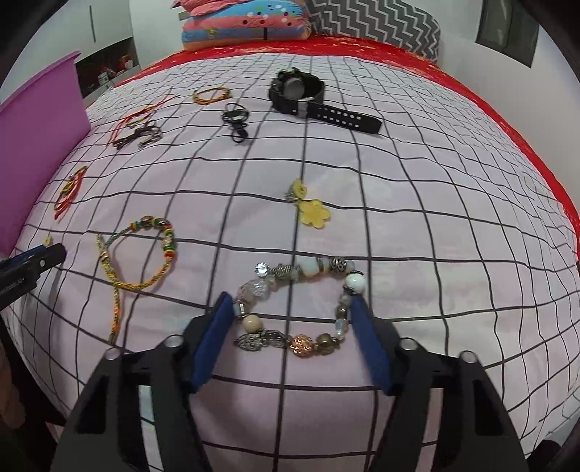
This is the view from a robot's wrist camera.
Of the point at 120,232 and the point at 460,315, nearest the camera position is the point at 460,315.
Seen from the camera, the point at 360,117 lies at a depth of 19 cm.
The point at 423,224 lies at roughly 14 cm from the camera.
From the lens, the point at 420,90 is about 35 cm away.
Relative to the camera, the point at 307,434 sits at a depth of 8 cm.
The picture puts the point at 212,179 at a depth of 16 cm.
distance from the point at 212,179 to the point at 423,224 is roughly 16 cm
